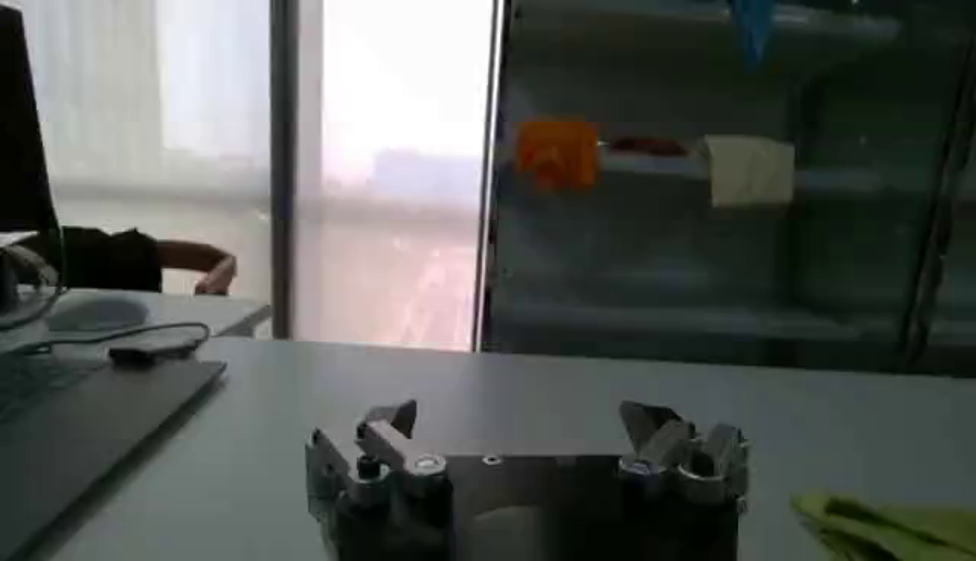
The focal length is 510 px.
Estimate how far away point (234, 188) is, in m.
1.723
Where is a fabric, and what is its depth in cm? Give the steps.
Location: (751, 160)
Opposite edges: (711, 171), (793, 171)
Apparent size = 793 - 711 = 82 px
True size ~ 19.5 cm
Distance from the camera = focal length * true size / apparent size = 510 * 19.5 / 82 = 121.3 cm
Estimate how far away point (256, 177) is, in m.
1.717
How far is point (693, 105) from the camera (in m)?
1.491
